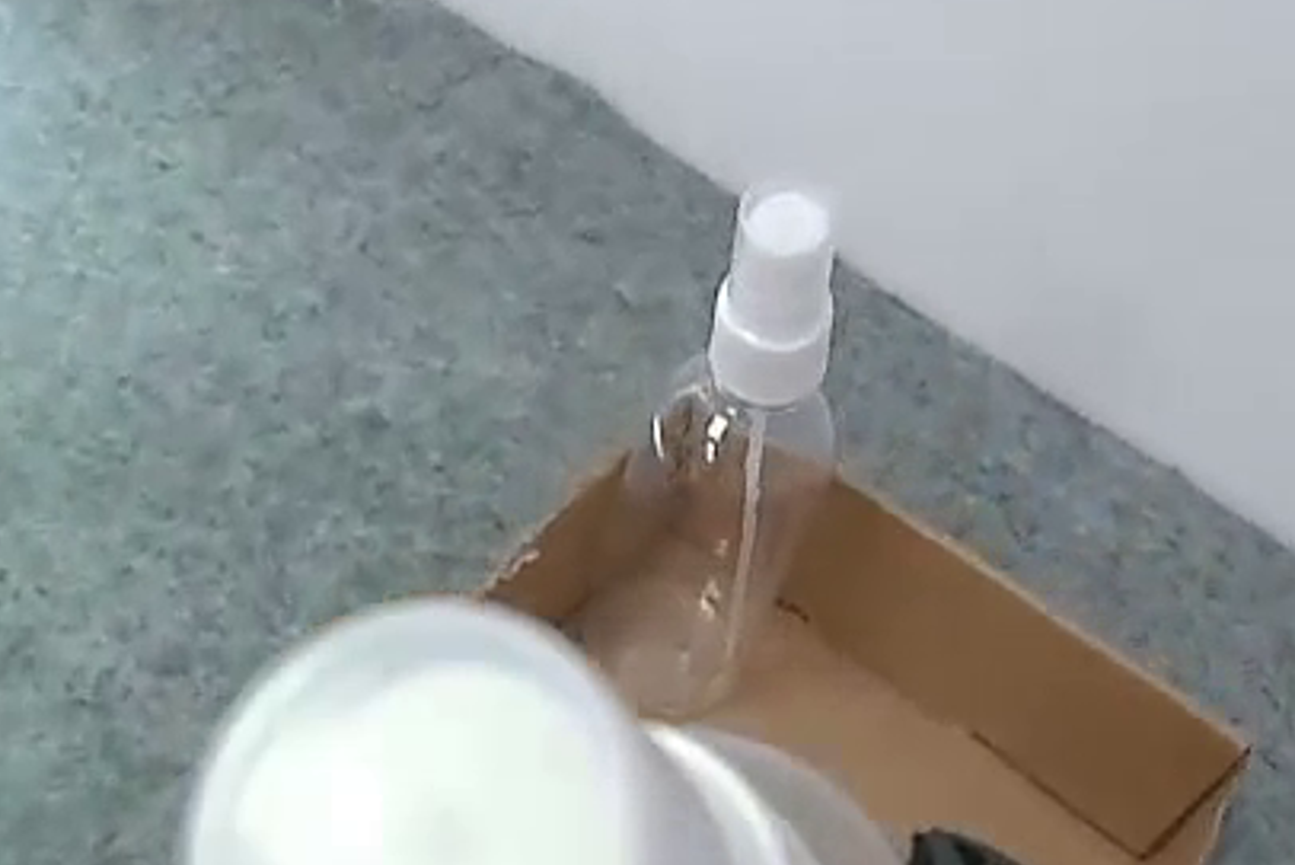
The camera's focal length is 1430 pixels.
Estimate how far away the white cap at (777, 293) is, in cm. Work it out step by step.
Physical size: about 4.2 cm
Edges: (760, 404), (793, 193)
Apparent size = sqrt((793 - 760)^2 + (404 - 193)^2) = 214 px
Distance = focal length * physical size / apparent size = 1430 * 4.2 / 214 = 28.1 cm
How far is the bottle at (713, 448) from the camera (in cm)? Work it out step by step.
Physical size: about 4.0 cm
Edges: (651, 421), (820, 496)
Apparent size = sqrt((820 - 651)^2 + (496 - 421)^2) = 185 px
Distance = focal length * physical size / apparent size = 1430 * 4.0 / 185 = 30.9 cm
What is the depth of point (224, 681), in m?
0.35
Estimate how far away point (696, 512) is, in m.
0.33
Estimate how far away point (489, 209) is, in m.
0.46
